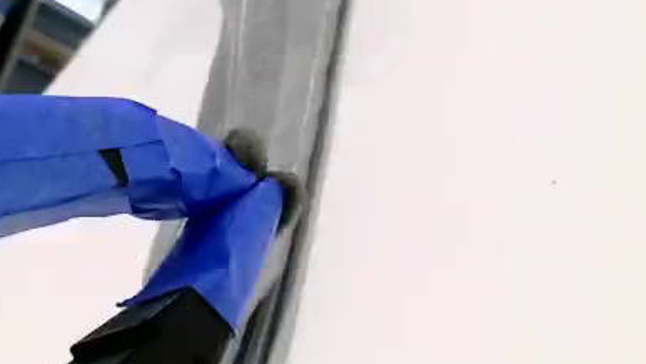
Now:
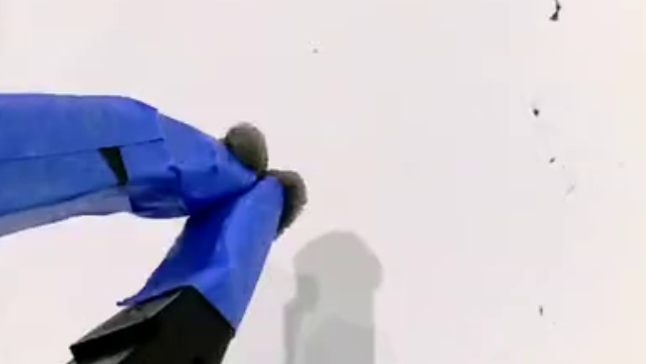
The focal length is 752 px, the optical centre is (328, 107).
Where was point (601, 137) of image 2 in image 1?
out of view
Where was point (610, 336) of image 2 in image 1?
out of view
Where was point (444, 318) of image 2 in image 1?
out of view
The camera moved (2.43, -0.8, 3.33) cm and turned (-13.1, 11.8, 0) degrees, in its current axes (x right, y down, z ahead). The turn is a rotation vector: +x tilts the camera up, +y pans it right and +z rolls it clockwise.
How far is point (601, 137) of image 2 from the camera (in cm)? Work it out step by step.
In image 1: out of view, so can't triangulate
Depth by eye: about 13.5 cm
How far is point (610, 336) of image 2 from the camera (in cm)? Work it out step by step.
In image 1: out of view, so can't triangulate
Depth by eye: about 12.2 cm
